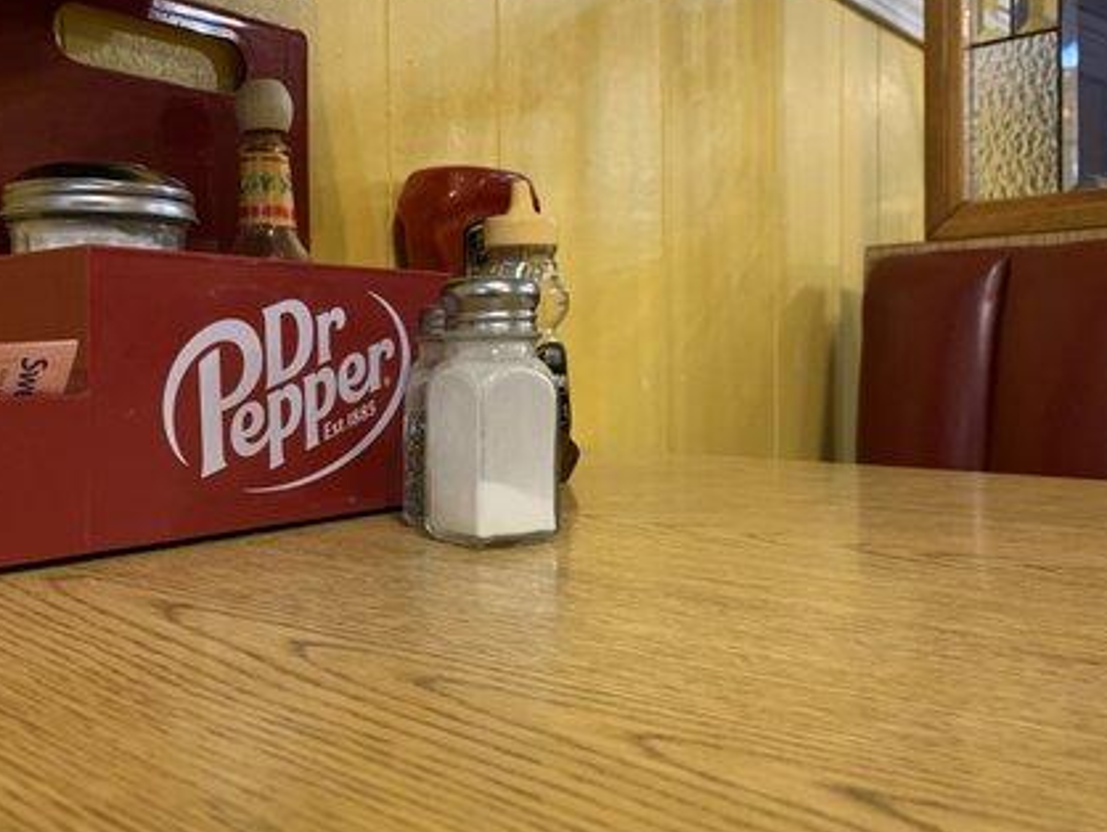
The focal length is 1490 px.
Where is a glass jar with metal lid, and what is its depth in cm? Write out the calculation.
Location: (491, 419)
Edge pixels: (491, 279), (491, 544)
Size in the image = 544 - 279 = 265 px
Physical size ≈ 10.2 cm
Depth = focal length × physical size / size in the image = 1490 × 10.2 / 265 = 57.4 cm
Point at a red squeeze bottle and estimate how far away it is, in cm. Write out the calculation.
Location: (448, 215)
Edge pixels: (398, 260), (512, 170)
Size in the image = √((512 - 398)² + (260 - 170)²) = 145 px
Physical size ≈ 7.8 cm
Depth = focal length × physical size / size in the image = 1490 × 7.8 / 145 = 80.2 cm
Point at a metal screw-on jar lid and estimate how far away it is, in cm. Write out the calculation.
Location: (96, 194)
Edge pixels: (3, 192), (192, 194)
Size in the image = √((192 - 3)² + (194 - 192)²) = 189 px
Physical size ≈ 7.5 cm
Depth = focal length × physical size / size in the image = 1490 × 7.5 / 189 = 59.1 cm
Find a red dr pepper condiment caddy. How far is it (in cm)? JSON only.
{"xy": [141, 324], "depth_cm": 57.4}
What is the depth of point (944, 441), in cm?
111.3
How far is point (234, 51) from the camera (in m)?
0.75
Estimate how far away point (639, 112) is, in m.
1.07
